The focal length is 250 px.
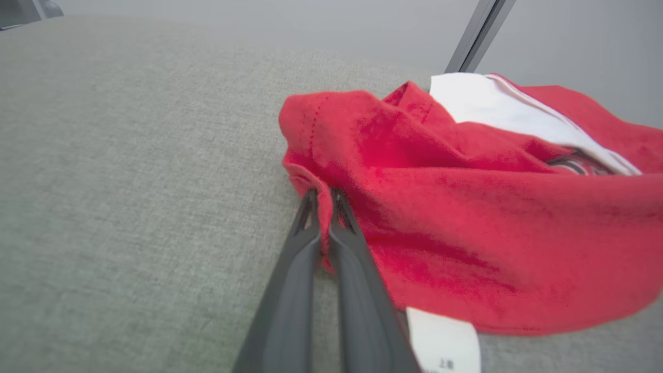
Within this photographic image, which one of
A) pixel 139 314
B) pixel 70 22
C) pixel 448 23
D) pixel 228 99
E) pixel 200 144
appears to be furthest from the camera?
pixel 448 23

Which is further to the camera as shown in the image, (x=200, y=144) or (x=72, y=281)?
(x=200, y=144)

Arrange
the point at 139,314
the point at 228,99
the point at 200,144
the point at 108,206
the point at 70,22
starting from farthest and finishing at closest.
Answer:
the point at 70,22
the point at 228,99
the point at 200,144
the point at 108,206
the point at 139,314

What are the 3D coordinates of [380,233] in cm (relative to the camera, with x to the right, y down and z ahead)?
(2.0, 2.3, 10.2)

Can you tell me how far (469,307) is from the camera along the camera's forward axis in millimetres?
98

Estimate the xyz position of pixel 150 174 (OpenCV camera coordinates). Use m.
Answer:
(-0.090, -0.001, 0.124)

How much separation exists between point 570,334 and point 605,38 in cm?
68.2

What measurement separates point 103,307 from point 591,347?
192 millimetres

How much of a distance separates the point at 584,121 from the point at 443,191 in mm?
174

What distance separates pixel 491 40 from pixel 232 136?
1.969 feet

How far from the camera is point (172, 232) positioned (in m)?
0.11

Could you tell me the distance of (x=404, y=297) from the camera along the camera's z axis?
9.7 centimetres

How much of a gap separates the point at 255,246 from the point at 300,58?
0.680 ft

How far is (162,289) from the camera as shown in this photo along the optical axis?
9.2 centimetres

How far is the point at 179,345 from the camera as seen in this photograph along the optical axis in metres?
0.08

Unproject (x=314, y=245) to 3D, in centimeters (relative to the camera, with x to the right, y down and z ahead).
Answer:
(-0.5, 2.1, 7.7)

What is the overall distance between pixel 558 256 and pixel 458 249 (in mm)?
48

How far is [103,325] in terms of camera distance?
82 millimetres

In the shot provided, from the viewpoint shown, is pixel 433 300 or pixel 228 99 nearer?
pixel 433 300

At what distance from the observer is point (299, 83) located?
210 millimetres

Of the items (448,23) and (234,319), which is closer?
(234,319)

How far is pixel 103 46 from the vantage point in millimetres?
216

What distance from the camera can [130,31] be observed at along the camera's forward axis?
0.825 ft
